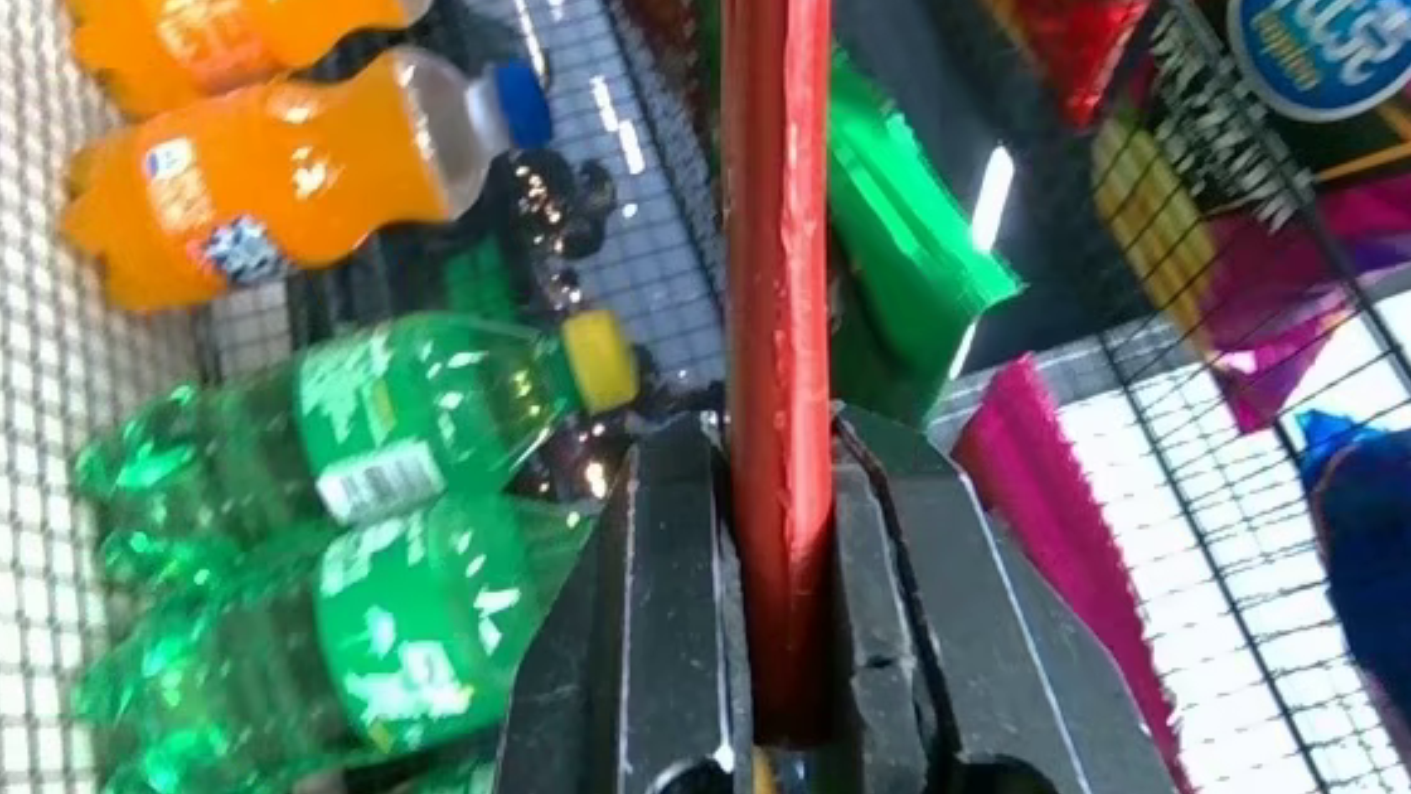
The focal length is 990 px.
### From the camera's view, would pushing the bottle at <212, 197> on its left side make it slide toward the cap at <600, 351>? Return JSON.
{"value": "yes"}

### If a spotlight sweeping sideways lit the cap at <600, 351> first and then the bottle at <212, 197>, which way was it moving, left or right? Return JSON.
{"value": "left"}

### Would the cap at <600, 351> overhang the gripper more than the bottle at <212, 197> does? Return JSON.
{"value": "no"}

